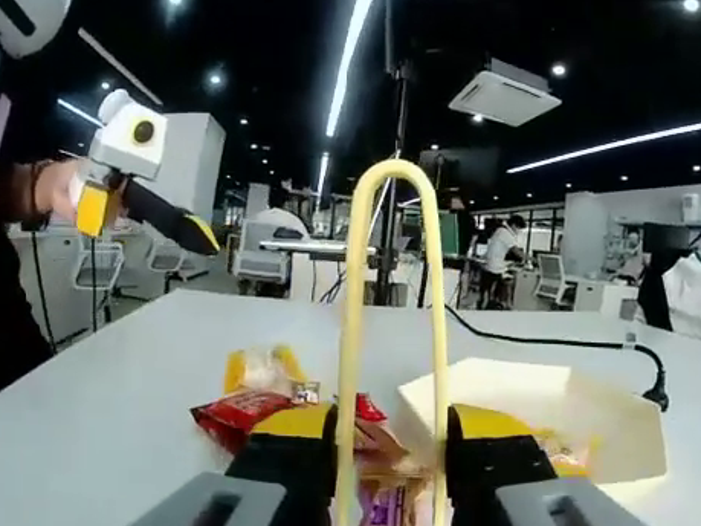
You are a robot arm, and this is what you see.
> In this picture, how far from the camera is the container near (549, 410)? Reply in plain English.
From the viewpoint of this photo, the container near (549, 410) is 22.7 cm away.
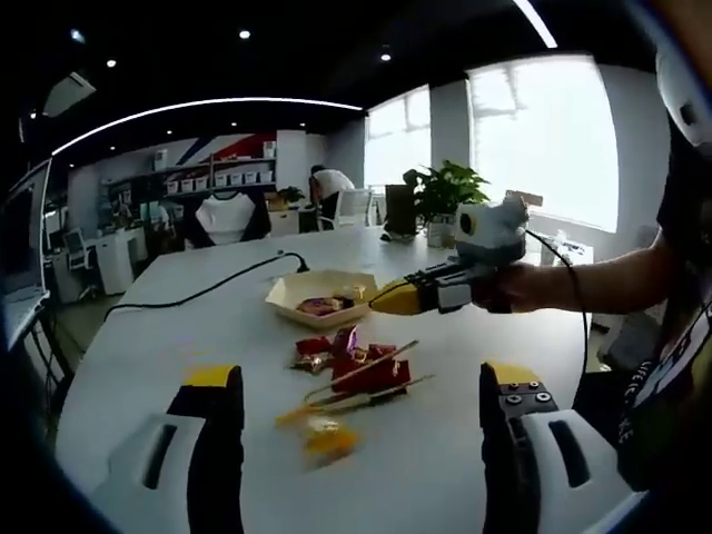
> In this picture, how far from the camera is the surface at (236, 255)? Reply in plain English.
From the viewpoint of this photo, the surface at (236, 255) is 74.9 cm away.
